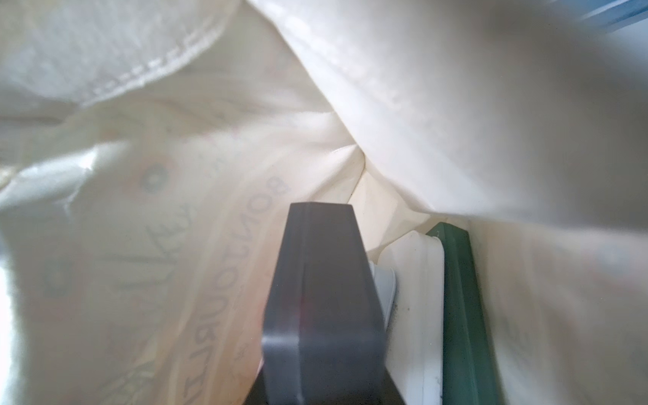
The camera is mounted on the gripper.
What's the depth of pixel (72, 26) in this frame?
~2 in.
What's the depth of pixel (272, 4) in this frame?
~2 in.
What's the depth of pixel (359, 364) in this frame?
~2 in.
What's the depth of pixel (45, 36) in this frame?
~2 in.
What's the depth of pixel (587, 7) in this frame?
~14 in.
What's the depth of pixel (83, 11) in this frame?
~2 in.
